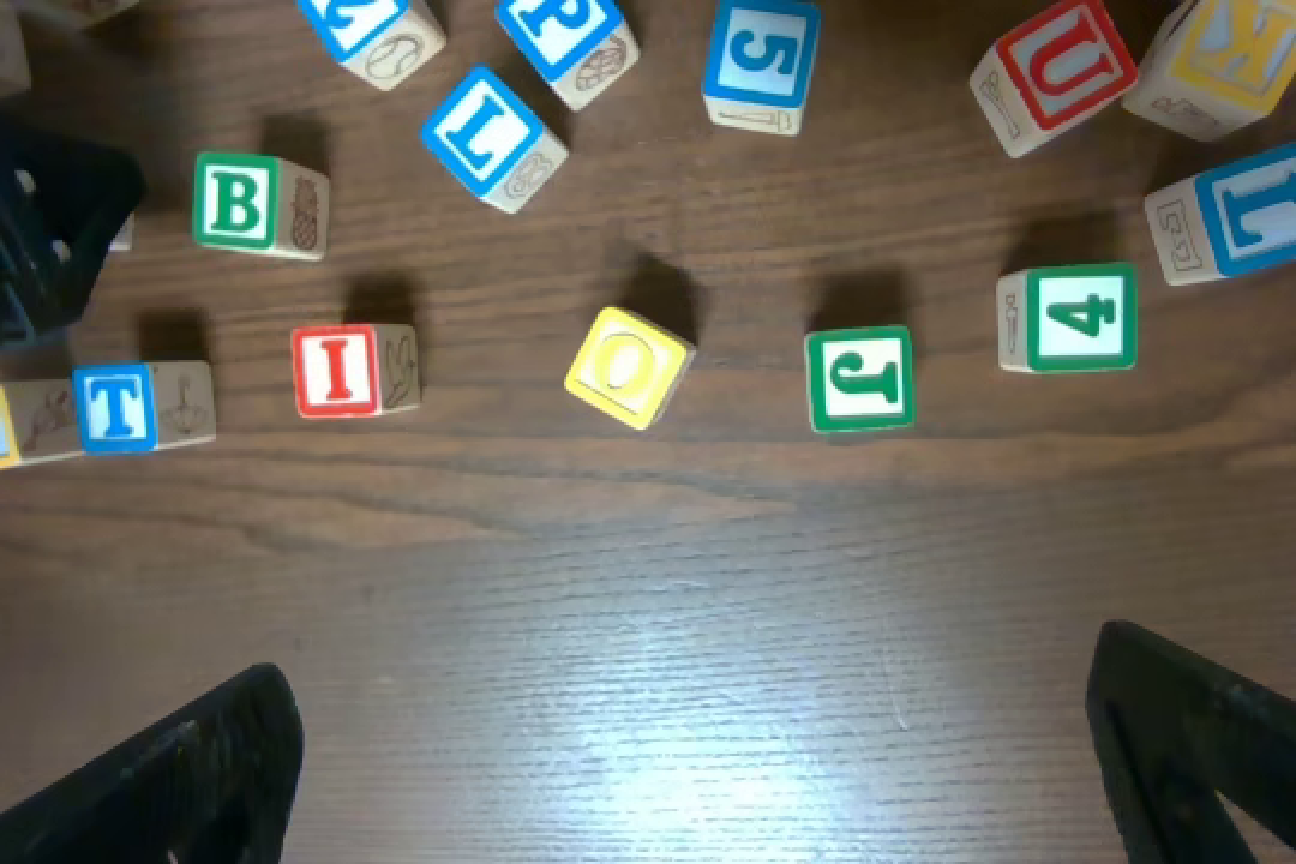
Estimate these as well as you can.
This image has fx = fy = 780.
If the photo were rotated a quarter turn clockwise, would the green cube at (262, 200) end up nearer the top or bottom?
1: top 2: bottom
1
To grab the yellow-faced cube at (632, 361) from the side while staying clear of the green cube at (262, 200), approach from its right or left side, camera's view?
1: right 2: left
1
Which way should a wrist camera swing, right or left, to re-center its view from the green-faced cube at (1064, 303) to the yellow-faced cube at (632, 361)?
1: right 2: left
2
